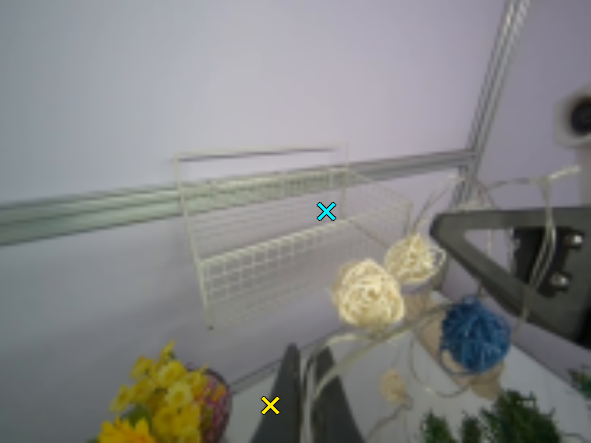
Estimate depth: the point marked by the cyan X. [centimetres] About 47.5 cm.
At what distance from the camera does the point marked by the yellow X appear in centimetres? About 6.6 cm.
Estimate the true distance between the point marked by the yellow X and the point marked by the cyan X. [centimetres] About 42.0 cm.
